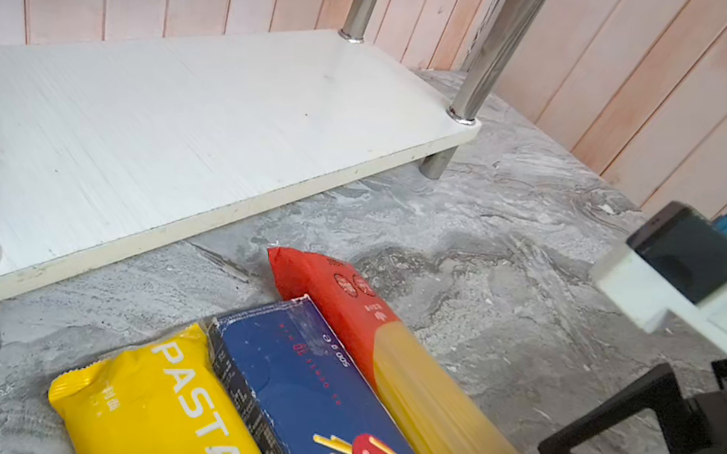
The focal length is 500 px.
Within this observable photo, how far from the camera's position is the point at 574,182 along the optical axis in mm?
719

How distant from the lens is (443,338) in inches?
15.48

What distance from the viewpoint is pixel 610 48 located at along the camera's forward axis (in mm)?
814

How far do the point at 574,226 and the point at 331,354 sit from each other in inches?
16.78

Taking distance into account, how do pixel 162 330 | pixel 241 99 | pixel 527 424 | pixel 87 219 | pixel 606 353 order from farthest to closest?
pixel 606 353 → pixel 241 99 → pixel 527 424 → pixel 162 330 → pixel 87 219

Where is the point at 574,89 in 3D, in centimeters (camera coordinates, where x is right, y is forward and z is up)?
(30.1, 85.3, 18.8)

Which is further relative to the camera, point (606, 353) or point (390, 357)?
point (606, 353)

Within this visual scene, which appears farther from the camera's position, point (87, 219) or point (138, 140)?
point (138, 140)

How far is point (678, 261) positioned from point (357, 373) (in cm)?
15.3

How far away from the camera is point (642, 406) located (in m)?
0.293

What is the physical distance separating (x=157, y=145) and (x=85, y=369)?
0.474ft

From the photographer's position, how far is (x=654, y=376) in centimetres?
29.4

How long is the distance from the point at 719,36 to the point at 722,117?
0.294 feet

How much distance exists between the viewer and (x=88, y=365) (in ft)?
0.826

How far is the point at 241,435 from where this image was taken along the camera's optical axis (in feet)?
0.766

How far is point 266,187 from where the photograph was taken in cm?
32.8

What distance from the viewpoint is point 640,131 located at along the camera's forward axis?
0.798 m

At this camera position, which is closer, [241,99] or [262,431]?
[262,431]

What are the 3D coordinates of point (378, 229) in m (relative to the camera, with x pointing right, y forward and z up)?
(0.009, 0.463, -0.004)

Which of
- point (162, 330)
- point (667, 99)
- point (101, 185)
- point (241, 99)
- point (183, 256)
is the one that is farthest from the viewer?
point (667, 99)

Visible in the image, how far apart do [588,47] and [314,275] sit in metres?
0.673

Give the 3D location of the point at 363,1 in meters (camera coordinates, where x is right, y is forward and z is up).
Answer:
(-0.008, 0.572, 0.227)

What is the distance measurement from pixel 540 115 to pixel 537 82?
0.161 feet
